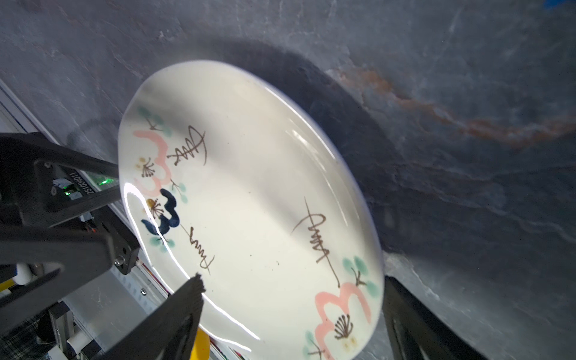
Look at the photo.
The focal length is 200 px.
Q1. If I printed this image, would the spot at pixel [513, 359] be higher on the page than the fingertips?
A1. no

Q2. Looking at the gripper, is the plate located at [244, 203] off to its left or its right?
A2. left

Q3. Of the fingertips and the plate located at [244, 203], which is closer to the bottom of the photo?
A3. the fingertips

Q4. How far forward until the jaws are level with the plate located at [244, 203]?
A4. 4.6 cm

